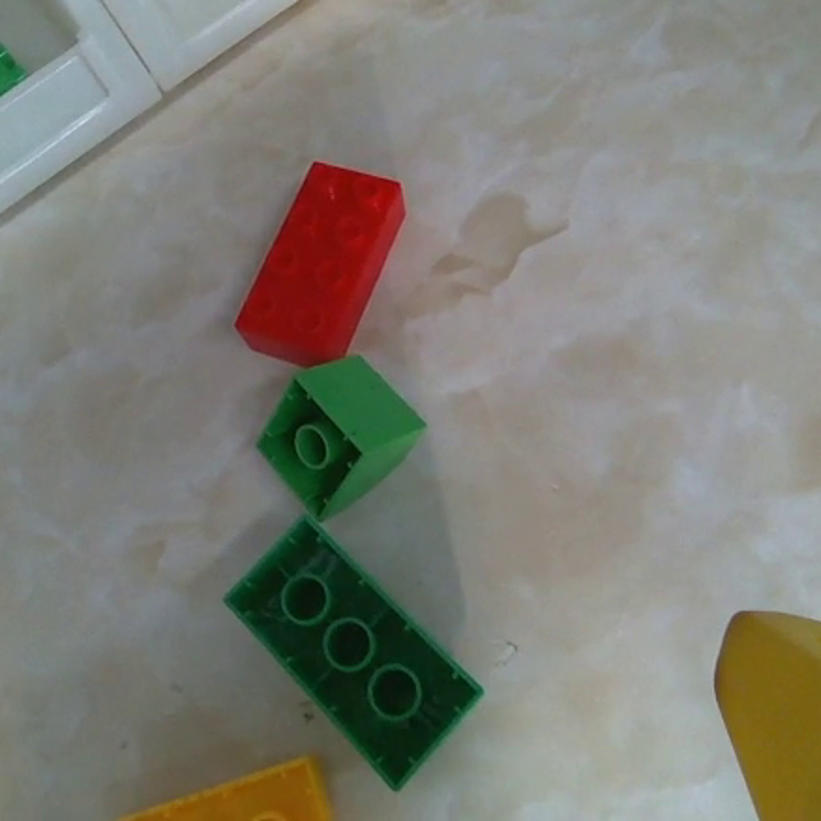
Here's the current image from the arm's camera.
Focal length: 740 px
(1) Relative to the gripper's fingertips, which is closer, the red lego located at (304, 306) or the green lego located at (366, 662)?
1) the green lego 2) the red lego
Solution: 1
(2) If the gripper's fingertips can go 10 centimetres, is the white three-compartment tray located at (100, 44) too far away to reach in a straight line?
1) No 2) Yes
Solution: 2
